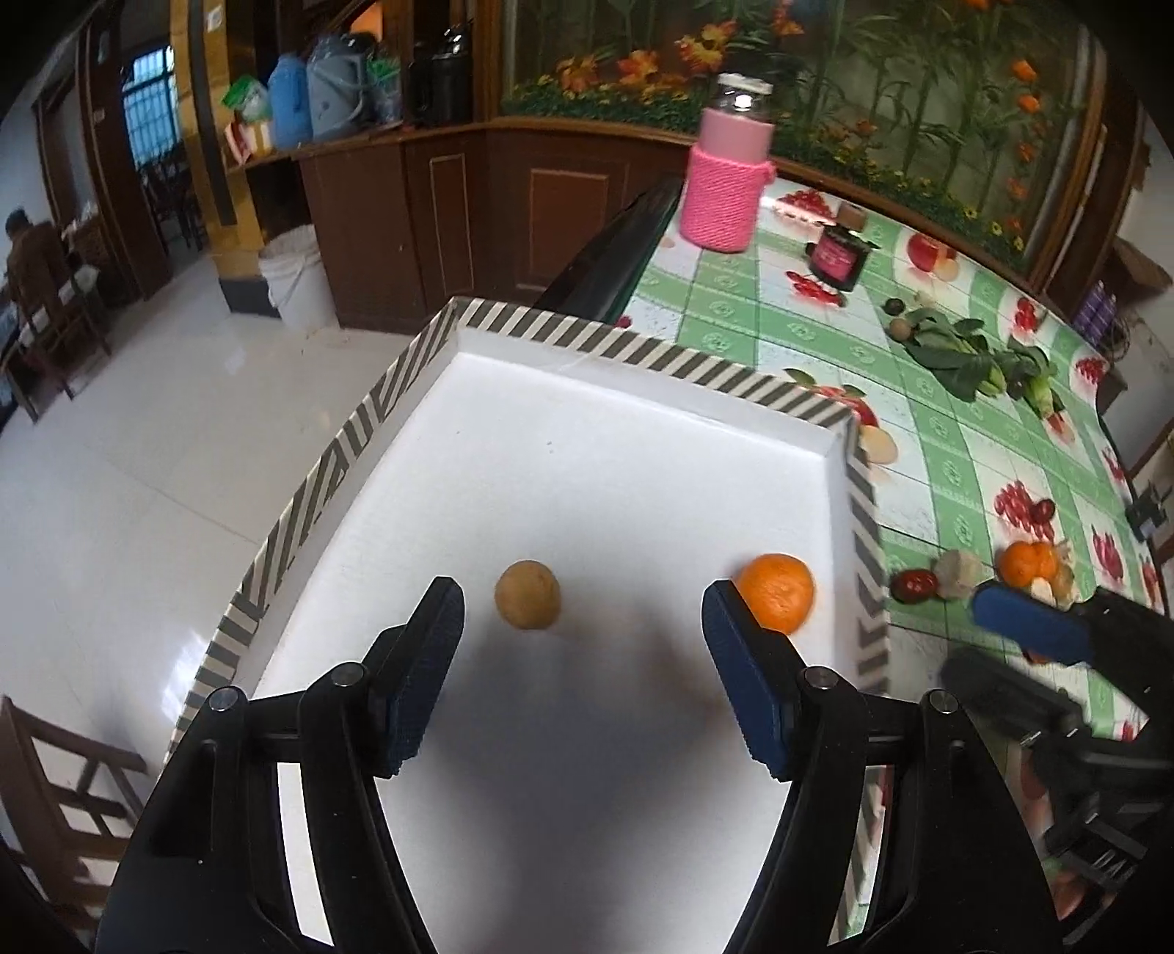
Question: If you removed whichever of the mandarin seen at (779, 590) or the longan seen at (527, 594) is further left in the image, which would remain?
Answer: the mandarin

Question: In standard image pixel coordinates, would the check x(the mandarin seen at (779, 590)) > x(the longan seen at (527, 594)) pass?
Answer: yes

